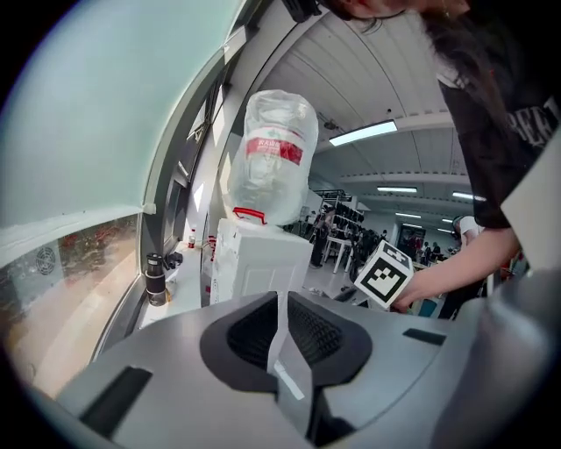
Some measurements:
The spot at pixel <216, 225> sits 1.57m from the camera.
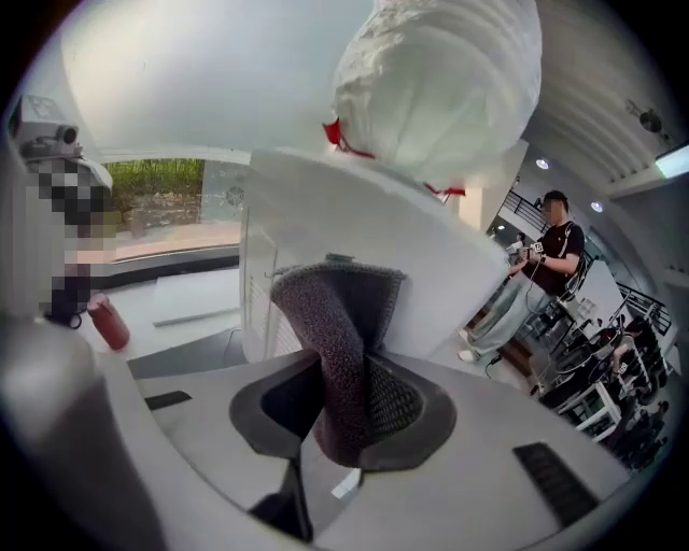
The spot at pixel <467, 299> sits 0.07m from the camera.
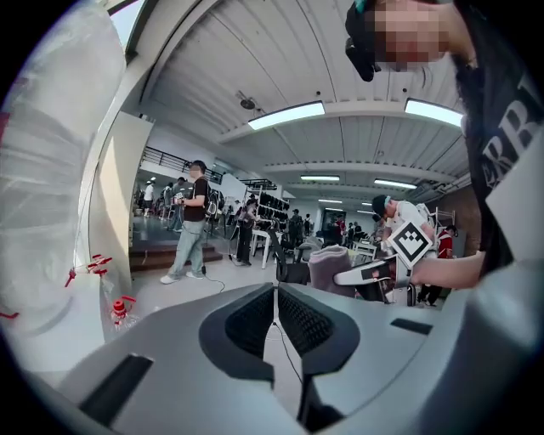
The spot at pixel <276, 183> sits 4.69m from the camera.
